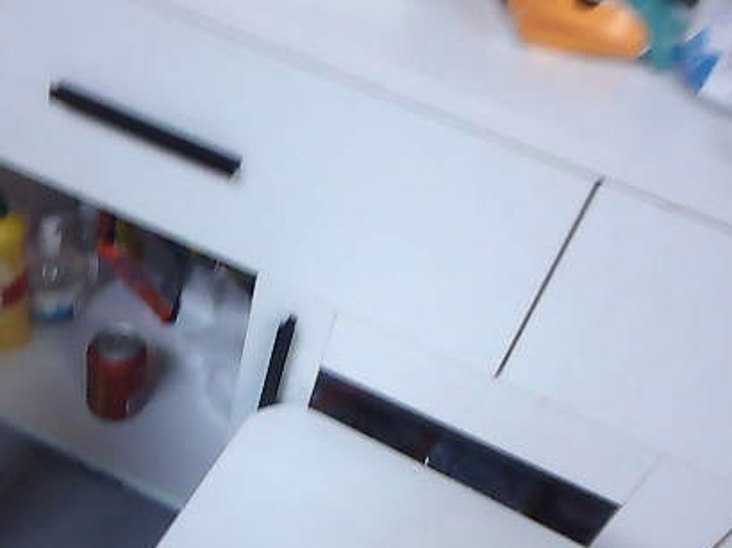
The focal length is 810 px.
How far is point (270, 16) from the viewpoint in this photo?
508 mm

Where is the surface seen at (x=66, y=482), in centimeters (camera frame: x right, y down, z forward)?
(-49.6, 34.6, 134.3)

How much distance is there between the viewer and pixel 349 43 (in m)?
0.503

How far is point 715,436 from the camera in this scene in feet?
1.803

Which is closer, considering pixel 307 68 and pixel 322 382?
pixel 307 68

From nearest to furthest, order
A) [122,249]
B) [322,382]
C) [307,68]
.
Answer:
[307,68], [322,382], [122,249]

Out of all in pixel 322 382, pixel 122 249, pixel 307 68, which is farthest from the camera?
pixel 122 249

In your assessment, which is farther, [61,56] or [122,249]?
[122,249]

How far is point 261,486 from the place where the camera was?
0.630 meters

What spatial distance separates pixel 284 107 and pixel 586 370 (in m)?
0.268

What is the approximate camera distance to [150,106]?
0.569 metres

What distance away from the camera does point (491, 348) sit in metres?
0.580

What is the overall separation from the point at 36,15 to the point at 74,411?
543mm

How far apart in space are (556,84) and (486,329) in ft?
0.562

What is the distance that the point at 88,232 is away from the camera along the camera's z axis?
3.412ft

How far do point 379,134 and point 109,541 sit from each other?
1.025 m

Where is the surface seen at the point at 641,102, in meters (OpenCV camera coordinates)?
(0.178, -0.111, 0.531)

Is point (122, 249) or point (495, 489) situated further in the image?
point (122, 249)

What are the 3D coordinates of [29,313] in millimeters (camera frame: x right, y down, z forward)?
(-422, 49, 1009)

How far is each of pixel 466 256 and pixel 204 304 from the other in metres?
0.664

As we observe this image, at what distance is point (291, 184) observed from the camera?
1.836ft

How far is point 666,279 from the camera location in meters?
0.488

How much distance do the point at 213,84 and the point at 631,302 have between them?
30.3 centimetres
